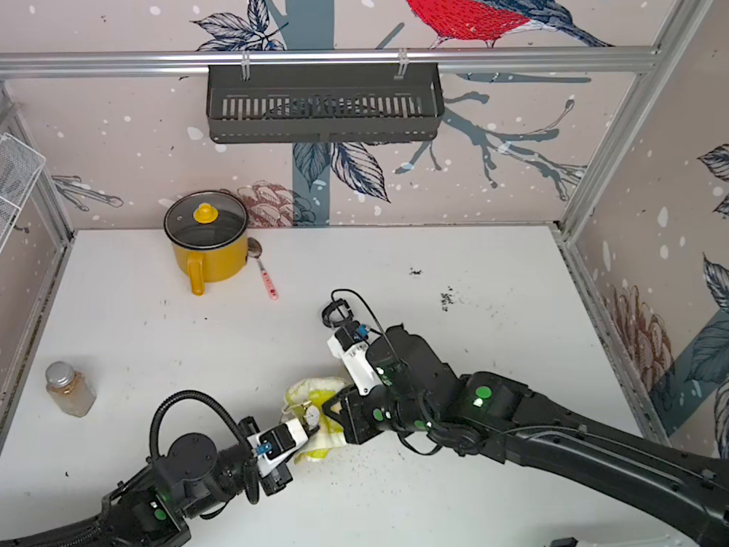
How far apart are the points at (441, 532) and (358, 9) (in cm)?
86.6
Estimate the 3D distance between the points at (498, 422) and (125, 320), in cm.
78.1
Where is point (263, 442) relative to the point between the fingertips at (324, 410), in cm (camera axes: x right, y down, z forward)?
-8.1, 0.2, -13.8
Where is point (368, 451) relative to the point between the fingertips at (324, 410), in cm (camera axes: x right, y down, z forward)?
8.4, 10.3, 13.4
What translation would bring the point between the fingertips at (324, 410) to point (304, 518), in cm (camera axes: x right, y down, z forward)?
-2.7, 19.0, 7.7
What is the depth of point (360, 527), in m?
0.833
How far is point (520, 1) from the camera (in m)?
0.892
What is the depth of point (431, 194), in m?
1.206
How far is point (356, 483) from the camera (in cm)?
86.3
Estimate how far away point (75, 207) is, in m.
1.226
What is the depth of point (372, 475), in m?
0.873
